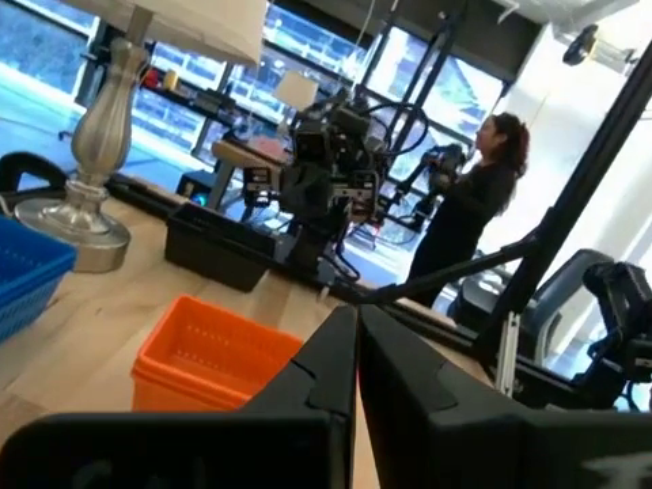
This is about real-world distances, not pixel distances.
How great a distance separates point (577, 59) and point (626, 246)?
5.527ft

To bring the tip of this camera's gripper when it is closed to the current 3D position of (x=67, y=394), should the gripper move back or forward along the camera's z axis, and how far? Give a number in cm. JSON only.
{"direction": "forward", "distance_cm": 21.3}

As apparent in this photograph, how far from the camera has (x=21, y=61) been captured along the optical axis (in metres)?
4.431

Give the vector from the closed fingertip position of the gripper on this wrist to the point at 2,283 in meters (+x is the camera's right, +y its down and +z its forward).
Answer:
(-0.291, 0.014, 0.263)

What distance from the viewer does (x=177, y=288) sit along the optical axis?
552 millimetres

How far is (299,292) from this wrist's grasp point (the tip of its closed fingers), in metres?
0.626

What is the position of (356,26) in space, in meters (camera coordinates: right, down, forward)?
(0.273, -1.966, 3.980)

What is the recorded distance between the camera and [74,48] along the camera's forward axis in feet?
14.232

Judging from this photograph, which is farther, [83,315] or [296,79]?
[296,79]

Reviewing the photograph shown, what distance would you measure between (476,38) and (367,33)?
1.061m

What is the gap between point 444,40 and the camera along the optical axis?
160.34 inches

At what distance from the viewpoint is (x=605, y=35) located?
12.594 feet

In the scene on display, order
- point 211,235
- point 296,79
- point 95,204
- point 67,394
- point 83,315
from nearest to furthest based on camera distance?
point 67,394 → point 83,315 → point 95,204 → point 211,235 → point 296,79

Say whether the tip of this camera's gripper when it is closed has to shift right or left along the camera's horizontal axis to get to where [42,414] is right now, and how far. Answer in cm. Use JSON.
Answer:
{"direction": "left", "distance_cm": 20.6}

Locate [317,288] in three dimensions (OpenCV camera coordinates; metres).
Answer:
(-0.016, 0.078, 0.779)

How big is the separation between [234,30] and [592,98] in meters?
4.399

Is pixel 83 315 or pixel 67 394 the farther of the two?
pixel 83 315

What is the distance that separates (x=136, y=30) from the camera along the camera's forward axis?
0.420 meters

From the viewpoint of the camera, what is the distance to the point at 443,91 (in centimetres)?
421.6

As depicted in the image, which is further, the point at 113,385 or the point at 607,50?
the point at 607,50

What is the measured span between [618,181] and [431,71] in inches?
73.76

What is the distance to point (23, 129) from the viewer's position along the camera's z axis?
3.768 metres

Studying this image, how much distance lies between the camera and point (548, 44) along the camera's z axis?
400.1cm

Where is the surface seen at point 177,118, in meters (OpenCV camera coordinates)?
(-1.453, -1.225, 4.252)

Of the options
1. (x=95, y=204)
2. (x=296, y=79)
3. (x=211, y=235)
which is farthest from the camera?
(x=296, y=79)

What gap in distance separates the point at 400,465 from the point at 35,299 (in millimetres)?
359

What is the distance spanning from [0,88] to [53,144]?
138.8 centimetres
